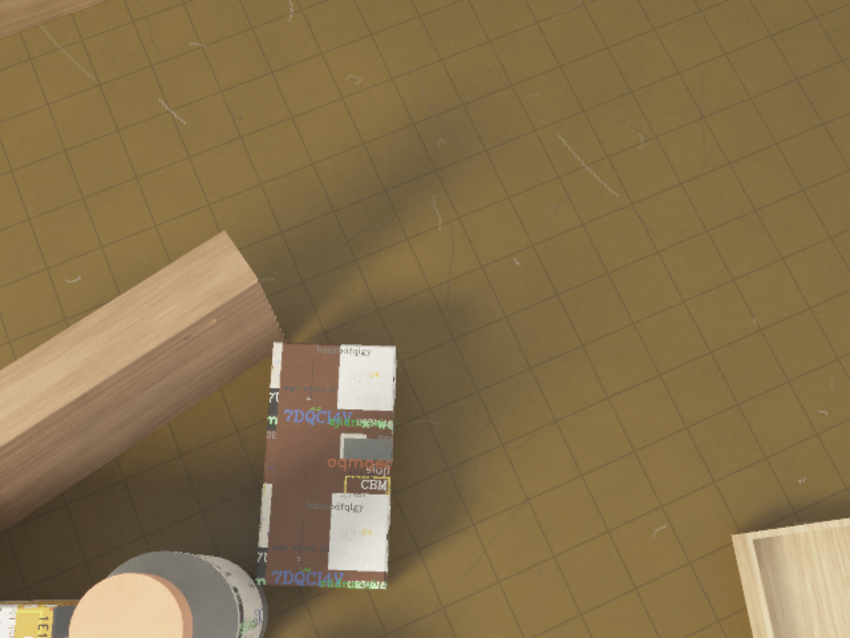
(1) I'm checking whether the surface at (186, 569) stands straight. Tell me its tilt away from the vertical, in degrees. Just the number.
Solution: 20
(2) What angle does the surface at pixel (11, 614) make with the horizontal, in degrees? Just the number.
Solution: 2
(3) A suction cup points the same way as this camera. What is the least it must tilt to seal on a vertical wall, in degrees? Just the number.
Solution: 75
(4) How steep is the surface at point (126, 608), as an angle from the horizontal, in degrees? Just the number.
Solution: 0
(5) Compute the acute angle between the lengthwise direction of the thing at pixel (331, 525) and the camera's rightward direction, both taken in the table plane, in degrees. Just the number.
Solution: 88
